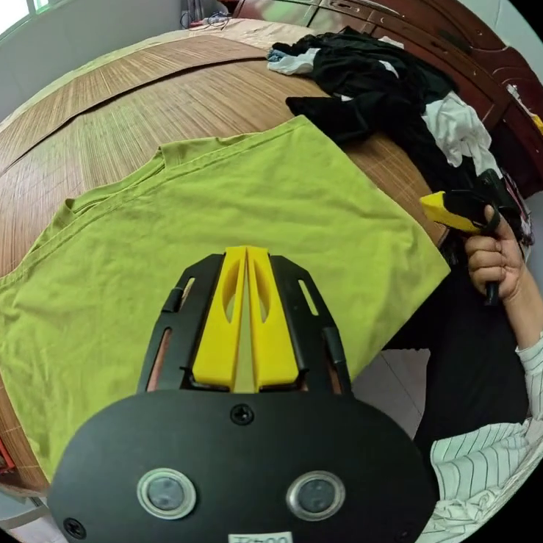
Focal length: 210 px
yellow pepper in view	no
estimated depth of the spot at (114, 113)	37.1 cm
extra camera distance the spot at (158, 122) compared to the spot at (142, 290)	13.0 cm
